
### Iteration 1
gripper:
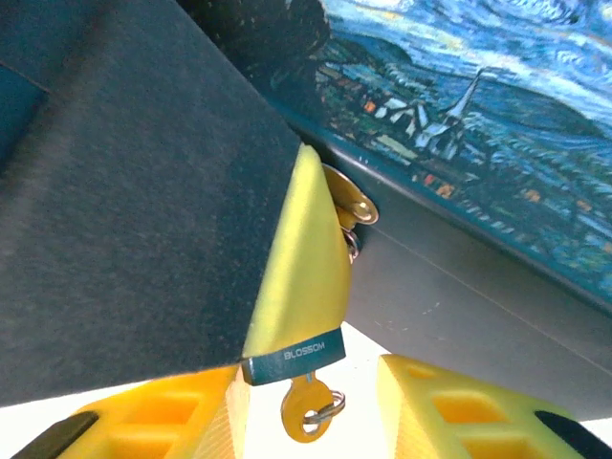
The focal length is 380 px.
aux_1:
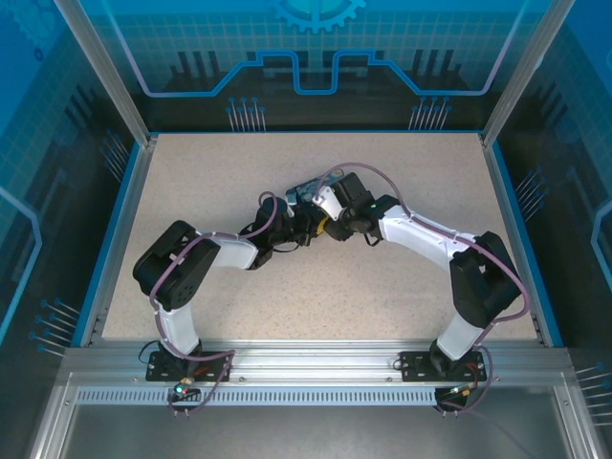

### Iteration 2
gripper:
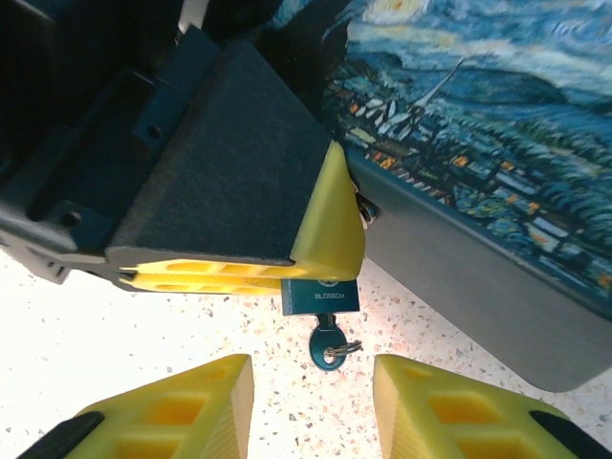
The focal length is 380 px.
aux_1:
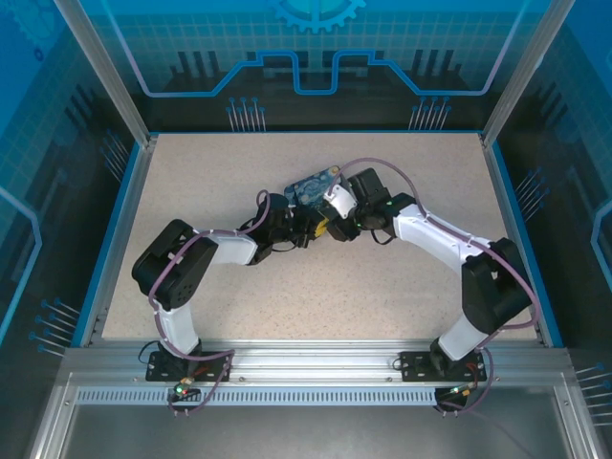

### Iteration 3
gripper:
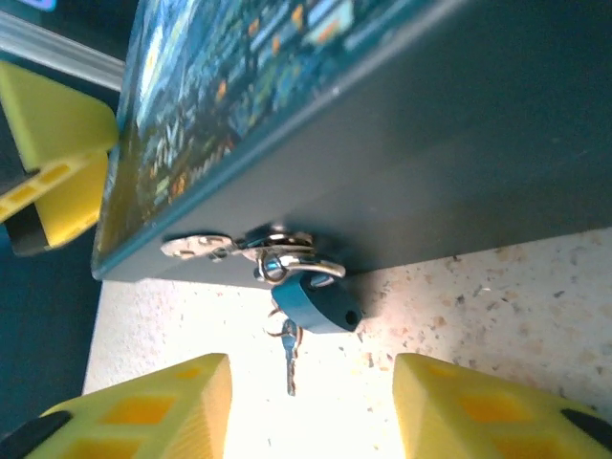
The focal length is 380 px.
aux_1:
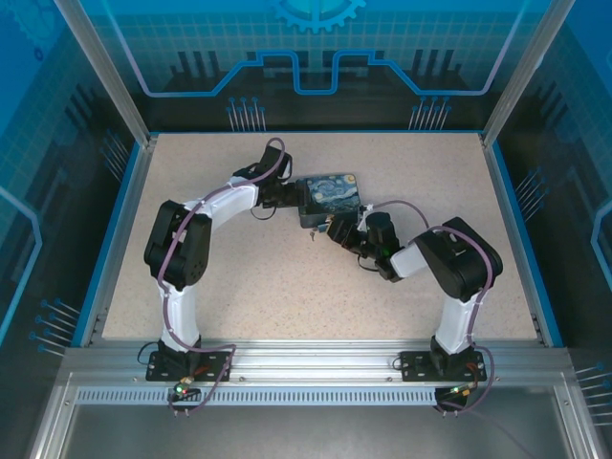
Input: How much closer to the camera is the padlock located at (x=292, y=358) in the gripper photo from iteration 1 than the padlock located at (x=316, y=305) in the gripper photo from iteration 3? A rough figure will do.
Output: 0.03 meters
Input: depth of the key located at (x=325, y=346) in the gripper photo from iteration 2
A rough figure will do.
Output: About 0.11 meters
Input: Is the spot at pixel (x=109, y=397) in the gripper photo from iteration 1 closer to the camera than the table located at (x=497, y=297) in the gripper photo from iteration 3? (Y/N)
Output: Y
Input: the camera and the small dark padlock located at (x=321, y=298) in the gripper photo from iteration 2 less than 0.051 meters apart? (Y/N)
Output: N
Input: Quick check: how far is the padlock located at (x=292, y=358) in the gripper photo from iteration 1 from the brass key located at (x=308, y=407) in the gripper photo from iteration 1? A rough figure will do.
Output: About 0.02 meters
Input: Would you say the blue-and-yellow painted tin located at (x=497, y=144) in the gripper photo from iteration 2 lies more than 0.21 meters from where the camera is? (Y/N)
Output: N
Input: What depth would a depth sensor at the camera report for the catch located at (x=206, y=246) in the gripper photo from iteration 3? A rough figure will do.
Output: About 0.08 meters
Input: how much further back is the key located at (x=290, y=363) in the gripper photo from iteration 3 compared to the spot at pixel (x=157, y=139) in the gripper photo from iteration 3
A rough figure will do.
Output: About 0.07 meters
